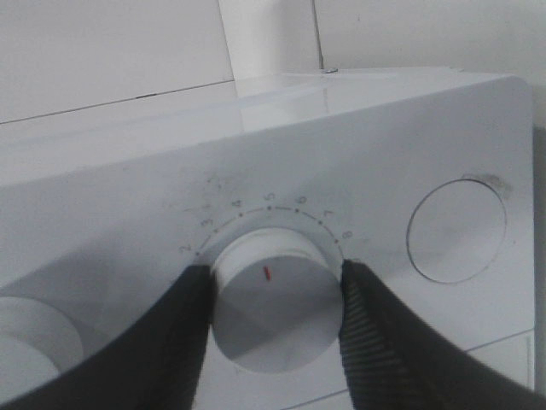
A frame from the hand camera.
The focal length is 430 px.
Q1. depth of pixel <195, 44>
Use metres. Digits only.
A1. 0.854

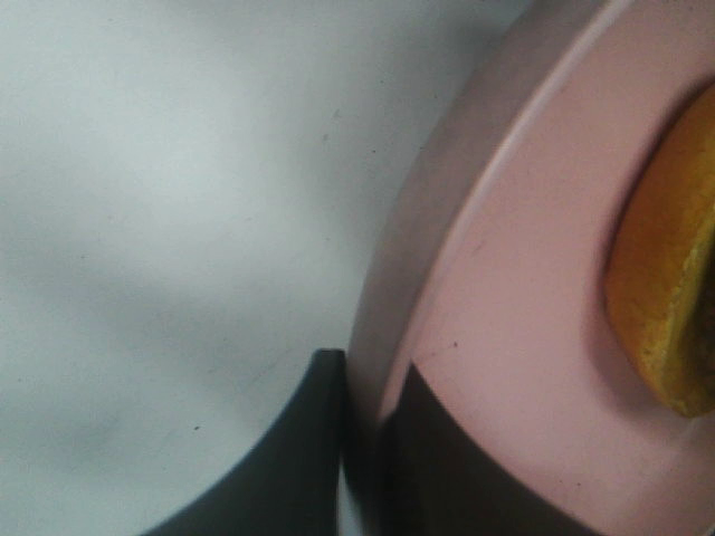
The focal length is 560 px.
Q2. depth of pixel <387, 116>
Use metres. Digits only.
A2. 0.227

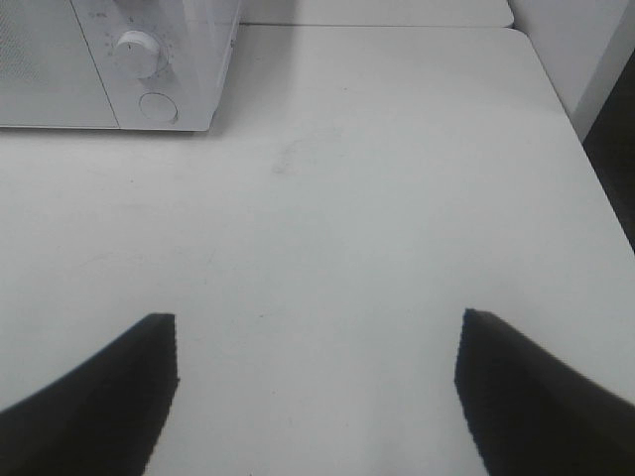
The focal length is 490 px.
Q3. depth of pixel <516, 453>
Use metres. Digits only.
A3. 0.093

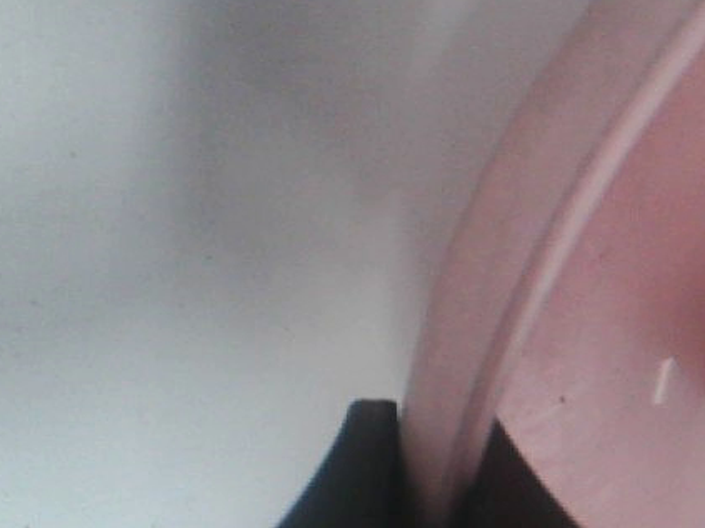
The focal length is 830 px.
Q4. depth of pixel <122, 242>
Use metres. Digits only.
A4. 0.146

